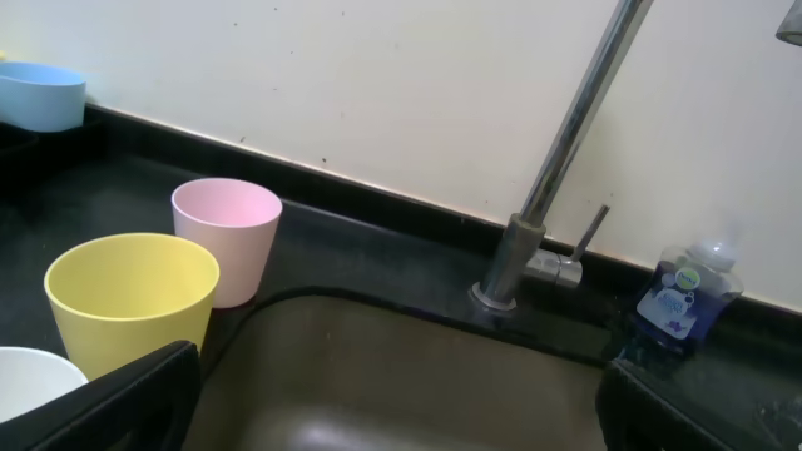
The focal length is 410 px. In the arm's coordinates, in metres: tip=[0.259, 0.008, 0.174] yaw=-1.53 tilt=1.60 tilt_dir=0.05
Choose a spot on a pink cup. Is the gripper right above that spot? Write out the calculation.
Pink cup: pixel (227, 211)
Going straight down, the gripper lands: below the image
Offset right in the image ≈ -0.128 m
Offset up in the image ≈ 0.233 m
Image right, in the arm's axes = (cos(yaw), sin(yaw)) = (cos(-1.53), sin(-1.53)) = (0.041, -0.999)
Image up, in the arm's axes = (-sin(yaw), cos(yaw)) = (0.999, 0.041)
Move = offset right × image right + offset up × image up = -0.128 × (0.041, -0.999) + 0.233 × (0.999, 0.041) = (0.228, 0.137) m
New position = tip + move = (0.259, 0.008) + (0.228, 0.137) = (0.487, 0.145) m
Length of the move = √(0.228² + 0.137²) = 0.266 m
Lined up (within 0.02 m)? 0.266 ≥ 0.02, so no
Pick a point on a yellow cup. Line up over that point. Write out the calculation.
Yellow cup: pixel (132, 281)
Going straight down, the gripper lands: below the image
Offset right in the image ≈ -0.148 m
Offset up in the image ≈ 0.136 m
Image right, in the arm's axes = (cos(yaw), sin(yaw)) = (cos(-1.53), sin(-1.53)) = (0.041, -0.999)
Image up, in the arm's axes = (-sin(yaw), cos(yaw)) = (0.999, 0.041)
Move = offset right × image right + offset up × image up = -0.148 × (0.041, -0.999) + 0.136 × (0.999, 0.041) = (0.130, 0.153) m
New position = tip + move = (0.259, 0.008) + (0.130, 0.153) = (0.389, 0.161) m
Length of the move = √(0.130² + 0.153²) = 0.201 m
Lined up to begin with (within 0.02 m)? 0.201 ≥ 0.02, so no
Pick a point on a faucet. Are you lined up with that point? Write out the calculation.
Faucet: pixel (521, 258)
Going straight down, the gripper lands: below the image
Offset right in the image ≈ 0.151 m
Offset up in the image ≈ 0.296 m
Image right, in the arm's axes = (cos(yaw), sin(yaw)) = (cos(-1.53), sin(-1.53)) = (0.041, -0.999)
Image up, in the arm's axes = (-sin(yaw), cos(yaw)) = (0.999, 0.041)
Move = offset right × image right + offset up × image up = 0.151 × (0.041, -0.999) + 0.296 × (0.999, 0.041) = (0.302, -0.139) m
New position = tip + move = (0.259, 0.008) + (0.302, -0.139) = (0.561, -0.131) m
Length of the move = √(0.302² + (-0.139)²) = 0.332 m
Lined up (within 0.02 m)? 0.332 ≥ 0.02, so no
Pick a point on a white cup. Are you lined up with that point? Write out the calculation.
White cup: pixel (40, 376)
Going straight down, the gripper lands: below the image
Offset right in the image ≈ -0.152 m
Offset up in the image ≈ 0.069 m
Image right, in the arm's axes = (cos(yaw), sin(yaw)) = (cos(-1.53), sin(-1.53)) = (0.041, -0.999)
Image up, in the arm's axes = (-sin(yaw), cos(yaw)) = (0.999, 0.041)
Move = offset right × image right + offset up × image up = -0.152 × (0.041, -0.999) + 0.069 × (0.999, 0.041) = (0.063, 0.155) m
New position = tip + move = (0.259, 0.008) + (0.063, 0.155) = (0.322, 0.163) m
Length of the move = √(0.063² + 0.155²) = 0.167 m
Lined up (within 0.02 m)? 0.167 ≥ 0.02, so no
